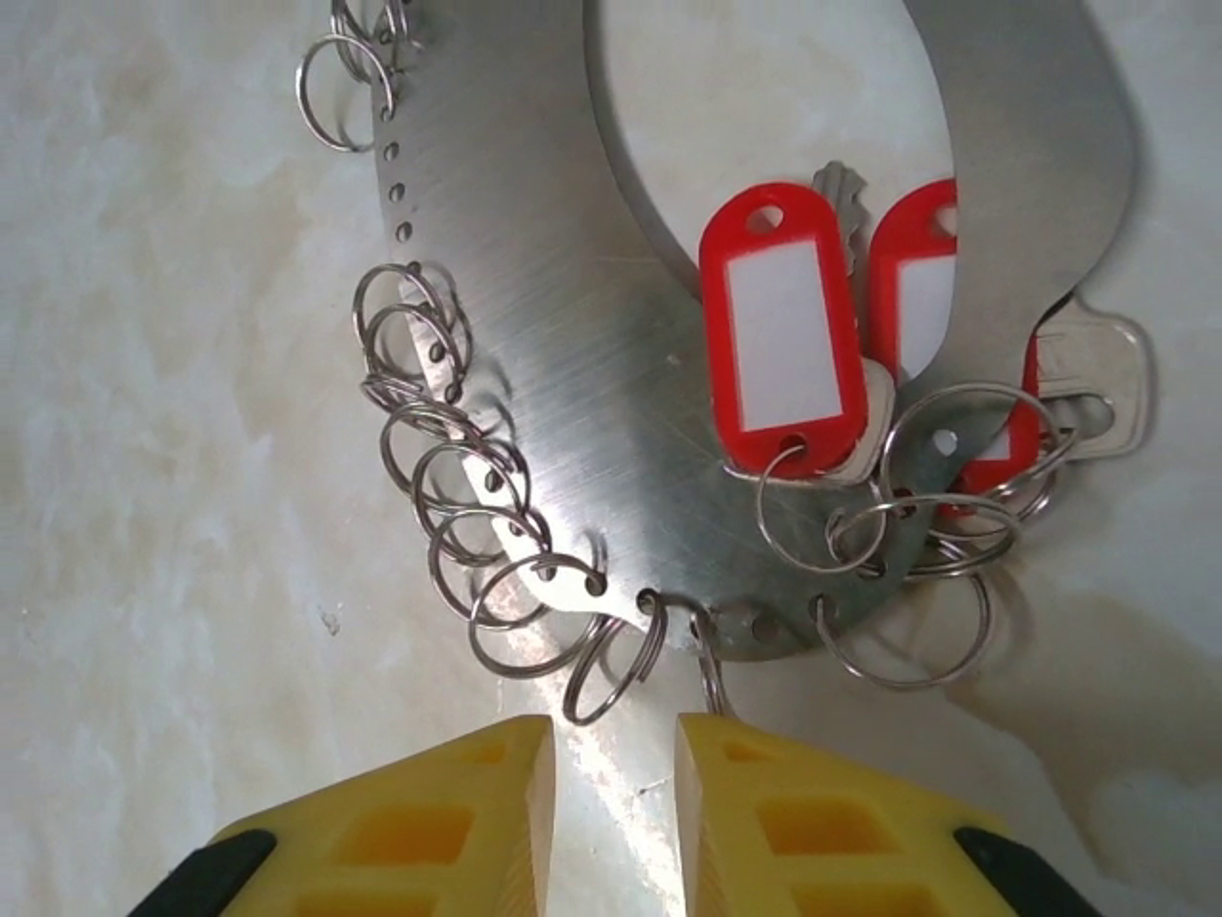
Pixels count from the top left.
If the red tag seen at (787,371) and the silver key seen at (1096,354) traded places, would the red tag seen at (787,371) end up to the right or left of the silver key seen at (1096,354)?

right

To line the silver key seen at (1096,354) up vertically with the red tag seen at (787,371) in the picture, must the silver key seen at (1096,354) slide to the left?

yes

